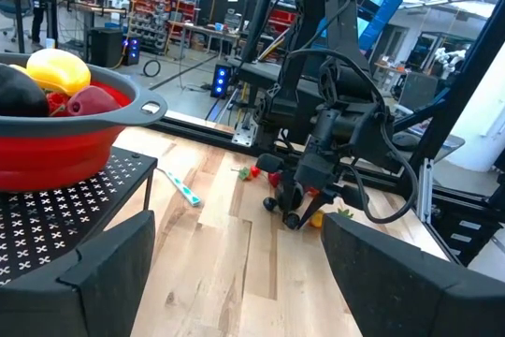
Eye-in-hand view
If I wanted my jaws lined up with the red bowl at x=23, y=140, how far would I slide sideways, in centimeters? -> Something like 12.9cm to the left.
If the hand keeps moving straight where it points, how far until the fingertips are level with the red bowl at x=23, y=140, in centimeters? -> 8.8cm ahead.
